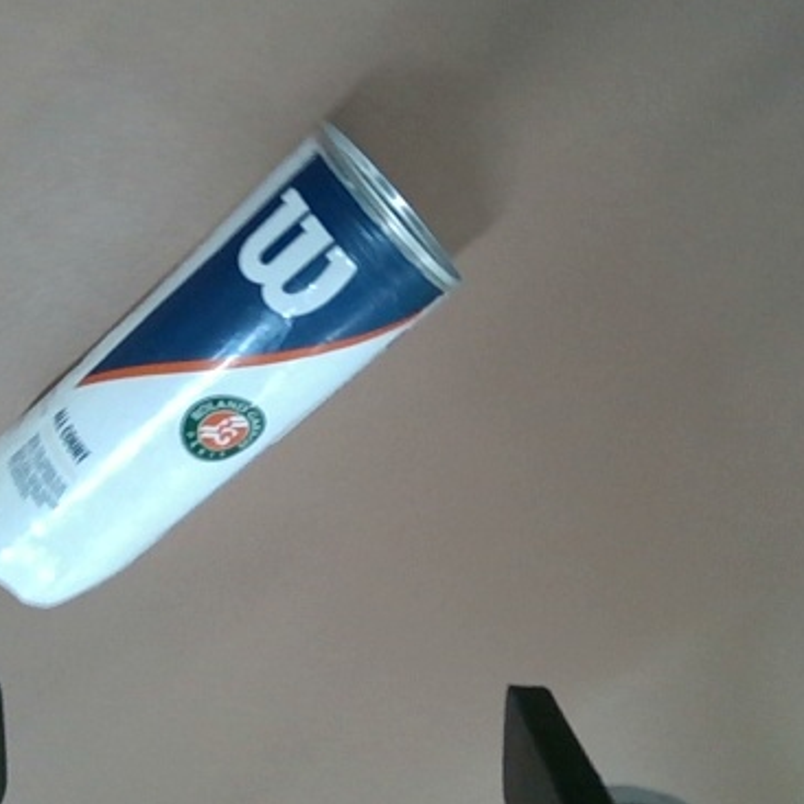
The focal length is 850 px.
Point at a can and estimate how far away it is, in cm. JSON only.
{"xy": [323, 268], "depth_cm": 27.2}
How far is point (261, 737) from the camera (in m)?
0.453
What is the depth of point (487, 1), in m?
0.303
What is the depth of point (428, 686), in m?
0.437
